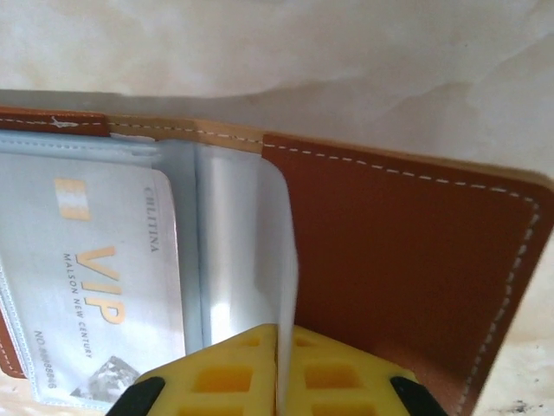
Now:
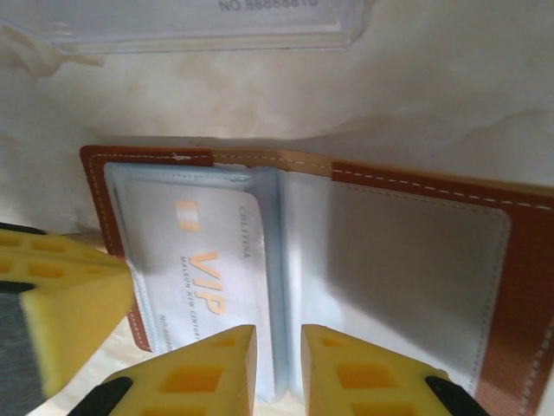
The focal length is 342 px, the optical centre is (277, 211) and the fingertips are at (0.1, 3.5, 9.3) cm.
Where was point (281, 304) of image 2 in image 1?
[198, 307]
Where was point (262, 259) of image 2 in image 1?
[174, 253]
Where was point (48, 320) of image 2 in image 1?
out of view
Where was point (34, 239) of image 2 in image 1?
out of view
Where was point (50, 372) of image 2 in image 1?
out of view
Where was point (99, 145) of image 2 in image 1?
out of view
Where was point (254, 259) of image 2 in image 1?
[164, 253]
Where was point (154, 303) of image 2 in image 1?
[26, 317]
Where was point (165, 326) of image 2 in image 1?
[43, 344]
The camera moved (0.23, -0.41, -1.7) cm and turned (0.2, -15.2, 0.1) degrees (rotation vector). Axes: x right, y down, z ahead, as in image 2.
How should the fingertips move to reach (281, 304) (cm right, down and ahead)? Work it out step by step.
Match in image 1: (198, 307)
Lens distortion: small
Without the rotation = (198, 307) rotated by (-0.2, 15.2, -0.1) degrees = (290, 306)
Parallax in x = 290 - 281 = 9 px, too small to triangulate
Depth by eye ~ 12.2 cm
Right of the camera = (x - centre x) * depth / focal length = (281 - 277) * 12.2 / 342 = 0.1 cm
Down from the camera = (y - centre y) * depth / focal length = (304 - 211) * 12.2 / 342 = 3.3 cm
Offset = (right, down, depth) - fingertips = (0.1, 3.3, 12.2) - (0.1, 3.5, 9.3) = (0.0, -0.2, 2.9) cm
Between the fingers? no
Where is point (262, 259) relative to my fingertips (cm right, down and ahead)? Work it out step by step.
Match in image 1: (174, 253)
Lens distortion: small
Without the rotation = (174, 253) rotated by (-0.2, 15.2, -0.1) degrees = (268, 253)
Parallax in x = 268 - 262 = 6 px, too small to triangulate
Depth by eye ~ 10.8 cm
Right of the camera = (x - centre x) * depth / focal length = (262 - 277) * 10.8 / 342 = -0.5 cm
Down from the camera = (y - centre y) * depth / focal length = (259 - 211) * 10.8 / 342 = 1.5 cm
Offset = (right, down, depth) - fingertips = (-0.5, 1.5, 10.8) - (0.1, 3.5, 9.3) = (-0.6, -2.0, 1.5) cm
Between the fingers? no
